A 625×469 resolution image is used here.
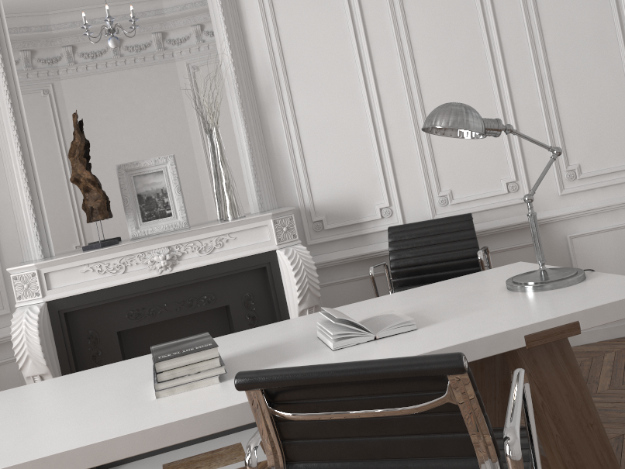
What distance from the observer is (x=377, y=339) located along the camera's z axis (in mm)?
2174

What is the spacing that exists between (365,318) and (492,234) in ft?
6.45

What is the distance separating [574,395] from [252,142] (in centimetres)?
243

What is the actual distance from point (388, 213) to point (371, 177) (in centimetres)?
24

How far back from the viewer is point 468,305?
2.38 meters

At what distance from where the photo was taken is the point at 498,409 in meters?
2.42

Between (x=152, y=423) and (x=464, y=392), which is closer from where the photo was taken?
(x=464, y=392)

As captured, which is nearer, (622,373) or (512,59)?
(622,373)

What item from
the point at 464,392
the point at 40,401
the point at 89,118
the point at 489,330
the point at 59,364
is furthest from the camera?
the point at 89,118

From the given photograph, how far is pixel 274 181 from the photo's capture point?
162 inches

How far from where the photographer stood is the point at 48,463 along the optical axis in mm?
1702

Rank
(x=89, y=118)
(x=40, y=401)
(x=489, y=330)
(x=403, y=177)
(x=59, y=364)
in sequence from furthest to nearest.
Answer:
(x=403, y=177)
(x=89, y=118)
(x=59, y=364)
(x=40, y=401)
(x=489, y=330)

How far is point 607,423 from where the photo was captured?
3.02 metres

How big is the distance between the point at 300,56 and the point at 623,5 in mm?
1897

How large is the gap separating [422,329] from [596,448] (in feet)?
2.06

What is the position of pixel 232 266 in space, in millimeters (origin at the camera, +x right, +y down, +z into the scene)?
(-425, 167, 3637)

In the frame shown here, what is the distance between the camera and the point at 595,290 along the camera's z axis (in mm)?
2236

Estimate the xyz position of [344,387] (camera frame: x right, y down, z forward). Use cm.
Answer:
(6, 30, 140)

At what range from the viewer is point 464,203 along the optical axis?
4088 millimetres

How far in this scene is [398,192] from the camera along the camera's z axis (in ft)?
13.4

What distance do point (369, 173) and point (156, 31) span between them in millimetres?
1498

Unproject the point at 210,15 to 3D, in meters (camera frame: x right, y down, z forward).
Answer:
(-0.60, -1.29, 3.94)

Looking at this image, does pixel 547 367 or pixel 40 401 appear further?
pixel 40 401
